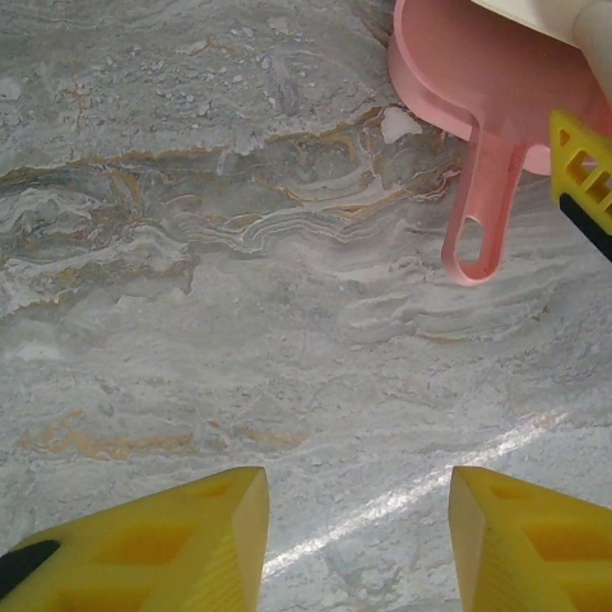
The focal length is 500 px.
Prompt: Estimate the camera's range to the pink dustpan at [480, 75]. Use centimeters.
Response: 25.0 cm.

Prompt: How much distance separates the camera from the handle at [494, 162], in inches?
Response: 9.3 in.

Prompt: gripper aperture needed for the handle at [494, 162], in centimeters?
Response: 2.5 cm.

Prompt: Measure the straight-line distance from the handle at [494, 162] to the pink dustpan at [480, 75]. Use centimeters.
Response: 5.0 cm.

